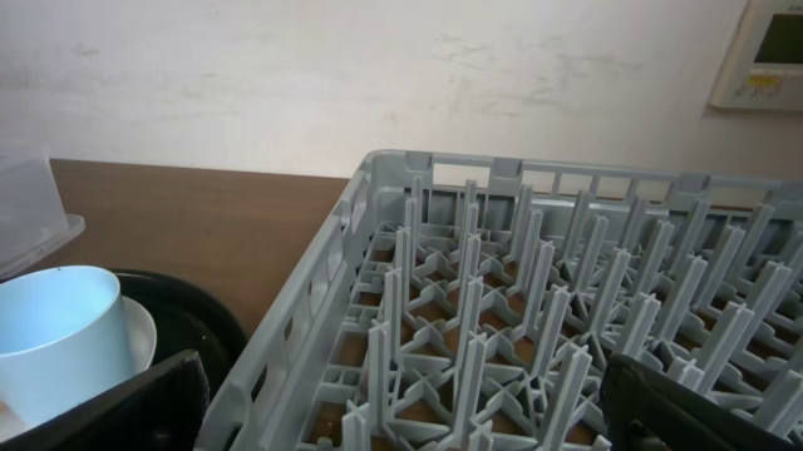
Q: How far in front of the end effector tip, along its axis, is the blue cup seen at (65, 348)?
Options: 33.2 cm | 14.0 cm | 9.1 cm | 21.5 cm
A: 9.1 cm
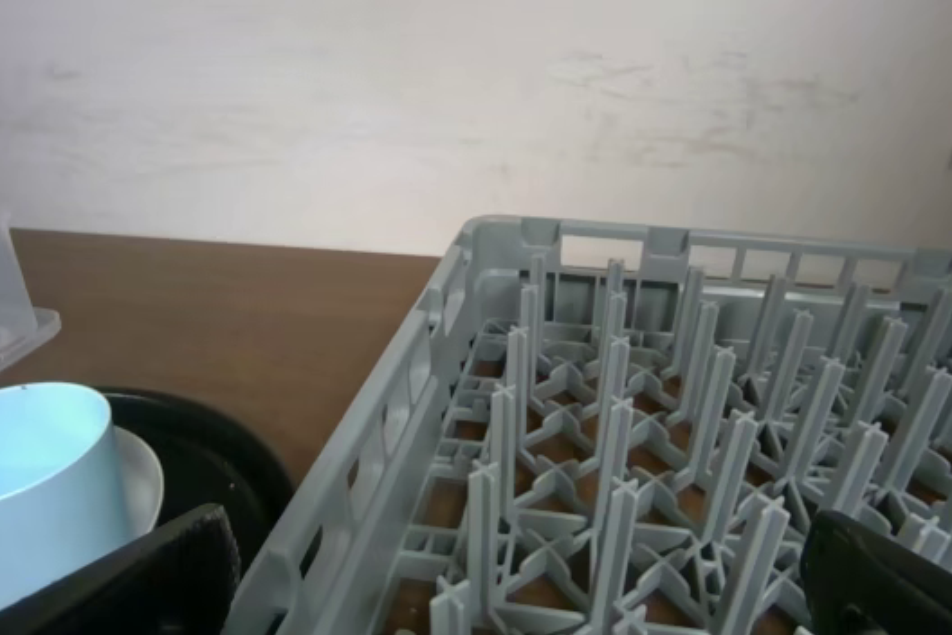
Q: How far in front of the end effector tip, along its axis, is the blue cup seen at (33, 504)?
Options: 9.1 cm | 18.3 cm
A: 9.1 cm
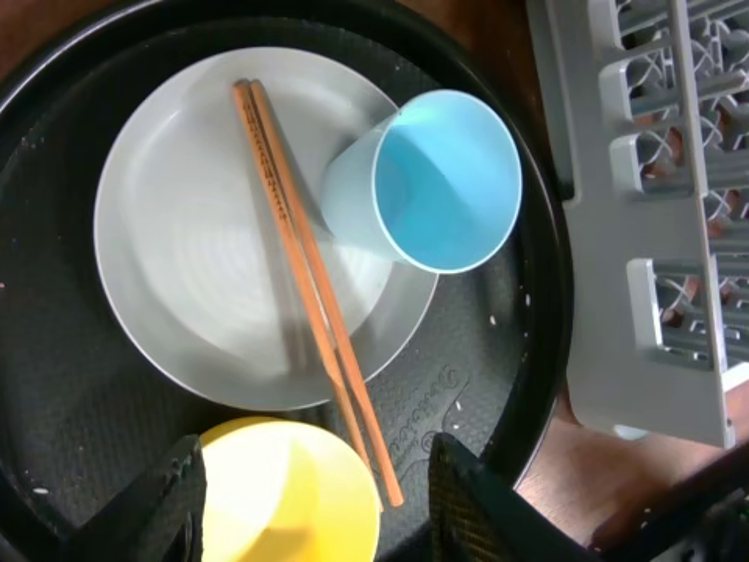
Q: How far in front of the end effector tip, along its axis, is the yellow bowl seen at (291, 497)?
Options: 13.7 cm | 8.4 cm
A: 13.7 cm
